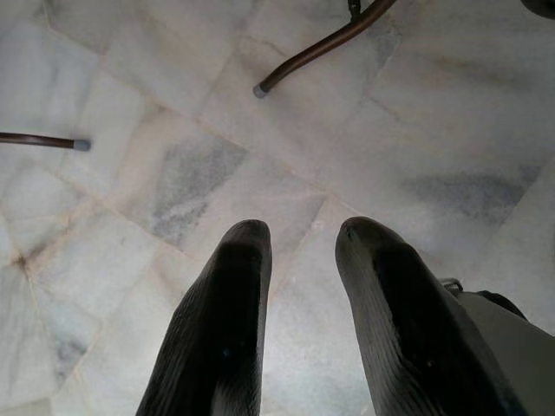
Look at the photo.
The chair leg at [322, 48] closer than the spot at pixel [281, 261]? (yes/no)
Yes
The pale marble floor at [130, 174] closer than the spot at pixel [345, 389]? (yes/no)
No
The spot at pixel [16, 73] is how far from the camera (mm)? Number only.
862
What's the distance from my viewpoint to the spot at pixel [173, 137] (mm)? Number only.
738
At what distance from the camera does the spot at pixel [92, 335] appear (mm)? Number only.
766
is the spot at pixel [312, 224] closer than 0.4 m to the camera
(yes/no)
No
